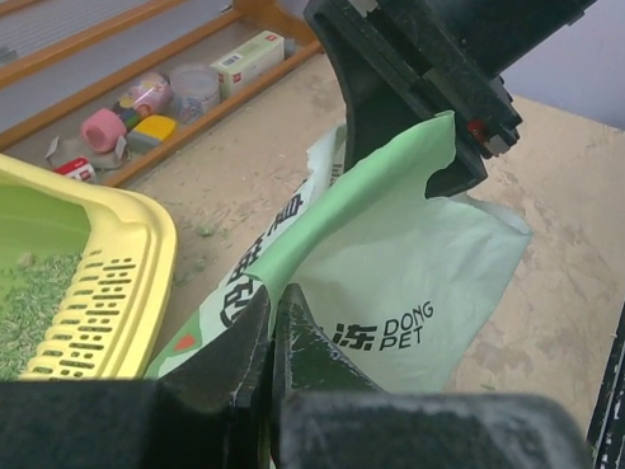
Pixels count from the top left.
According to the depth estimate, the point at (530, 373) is 41 centimeters from the camera.
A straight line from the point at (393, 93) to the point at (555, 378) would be 32 centimeters long.
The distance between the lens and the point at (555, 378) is 41 centimeters.
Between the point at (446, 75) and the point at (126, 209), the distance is 29 centimeters.
